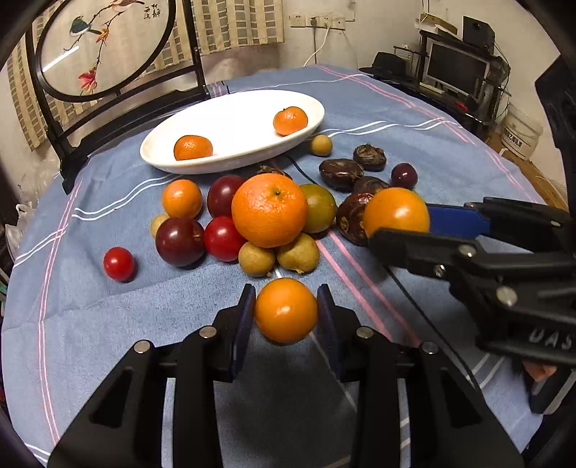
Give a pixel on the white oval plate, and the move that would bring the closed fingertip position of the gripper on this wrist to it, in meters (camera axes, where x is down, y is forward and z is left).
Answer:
[252,108], offset (-0.254, 0.200, 0.056)

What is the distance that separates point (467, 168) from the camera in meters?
0.22

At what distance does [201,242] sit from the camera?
15.2cm

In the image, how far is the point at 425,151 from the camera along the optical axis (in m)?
0.24

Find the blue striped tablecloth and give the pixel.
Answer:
[90,317]

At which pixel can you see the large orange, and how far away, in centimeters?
(269,210), 11.5 centimeters

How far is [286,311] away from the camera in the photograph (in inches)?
4.09

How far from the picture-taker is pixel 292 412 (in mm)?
94

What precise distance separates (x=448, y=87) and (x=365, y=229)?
154.5 cm

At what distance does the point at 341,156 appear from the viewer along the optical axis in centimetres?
23.8

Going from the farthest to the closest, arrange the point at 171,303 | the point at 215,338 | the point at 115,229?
the point at 115,229 > the point at 171,303 > the point at 215,338

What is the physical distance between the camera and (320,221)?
151 mm

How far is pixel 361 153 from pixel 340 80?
404 millimetres

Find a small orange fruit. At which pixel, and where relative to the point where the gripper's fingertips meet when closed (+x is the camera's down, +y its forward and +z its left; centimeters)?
[286,310], offset (0.1, -2.6, -0.1)

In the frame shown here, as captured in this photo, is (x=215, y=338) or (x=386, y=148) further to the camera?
(x=386, y=148)

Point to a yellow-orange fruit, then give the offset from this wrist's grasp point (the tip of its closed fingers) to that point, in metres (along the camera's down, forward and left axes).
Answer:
(396, 211), offset (-0.047, -0.036, -0.053)

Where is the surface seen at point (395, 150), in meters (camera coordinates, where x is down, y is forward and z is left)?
(-0.109, 0.242, -0.139)

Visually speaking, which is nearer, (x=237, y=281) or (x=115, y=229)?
(x=237, y=281)

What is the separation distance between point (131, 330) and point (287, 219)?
140 millimetres

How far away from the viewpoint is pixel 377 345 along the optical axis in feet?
0.22

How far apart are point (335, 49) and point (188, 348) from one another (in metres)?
1.42

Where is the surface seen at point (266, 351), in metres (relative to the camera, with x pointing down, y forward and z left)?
(0.068, 0.118, 0.011)
